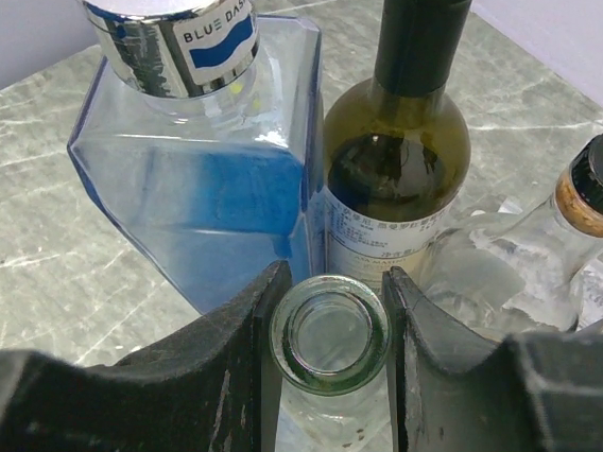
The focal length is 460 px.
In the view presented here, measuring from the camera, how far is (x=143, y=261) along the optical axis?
0.403 metres

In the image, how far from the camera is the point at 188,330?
9.6 cm

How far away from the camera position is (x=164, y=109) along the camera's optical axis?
11.0cm

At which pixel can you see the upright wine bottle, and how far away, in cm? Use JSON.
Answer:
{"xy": [328, 376], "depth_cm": 12.0}

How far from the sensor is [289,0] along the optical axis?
1.760ft

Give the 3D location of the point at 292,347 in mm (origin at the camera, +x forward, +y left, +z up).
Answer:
(122, 2, -32)

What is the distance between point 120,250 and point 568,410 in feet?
1.362

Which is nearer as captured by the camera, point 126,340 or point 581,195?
point 581,195

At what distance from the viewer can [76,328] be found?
0.382 metres

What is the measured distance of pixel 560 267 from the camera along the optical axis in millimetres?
174

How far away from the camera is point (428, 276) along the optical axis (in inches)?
9.76

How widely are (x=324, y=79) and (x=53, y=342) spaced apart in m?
0.341

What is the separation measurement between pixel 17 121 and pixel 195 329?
1.542 feet

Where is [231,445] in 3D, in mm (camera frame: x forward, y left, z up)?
(82, 12, -38)

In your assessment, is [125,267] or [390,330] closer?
[390,330]

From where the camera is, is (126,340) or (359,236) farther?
(126,340)

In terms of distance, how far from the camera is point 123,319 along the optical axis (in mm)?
383

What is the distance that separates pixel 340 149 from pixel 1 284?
33.3 cm
